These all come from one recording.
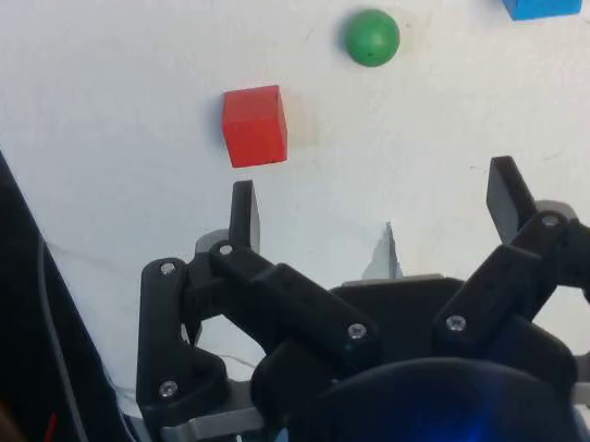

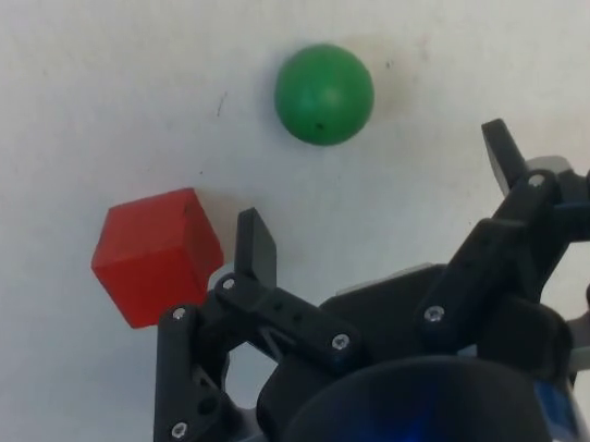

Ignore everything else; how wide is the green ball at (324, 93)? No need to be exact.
4 cm or so.
